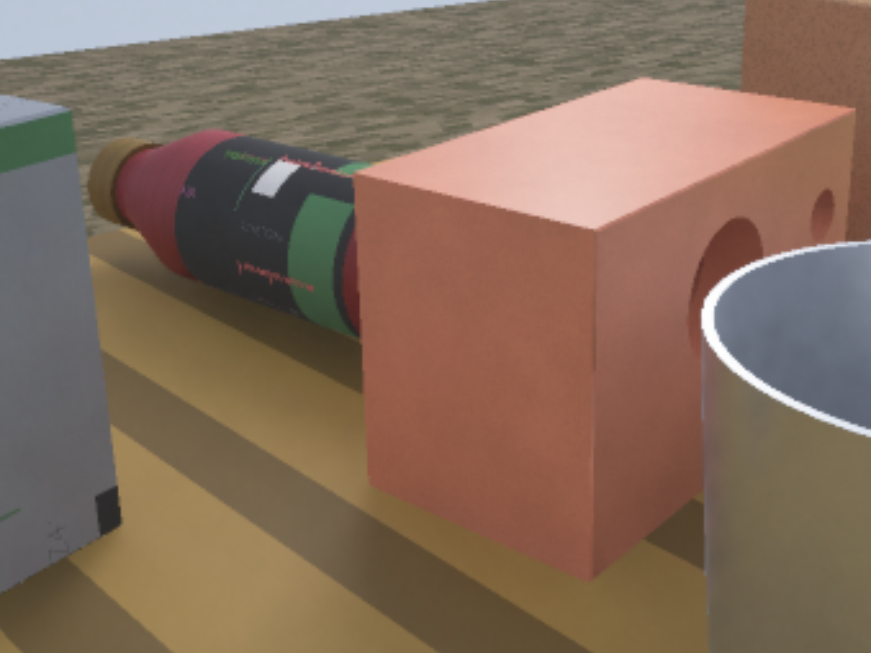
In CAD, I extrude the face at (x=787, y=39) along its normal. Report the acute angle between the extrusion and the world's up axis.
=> ~90°
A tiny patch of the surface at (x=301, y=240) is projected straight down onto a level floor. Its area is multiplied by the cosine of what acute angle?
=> ~68°
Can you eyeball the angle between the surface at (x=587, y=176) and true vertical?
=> ~90°
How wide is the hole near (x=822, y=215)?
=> ~13 millimeters
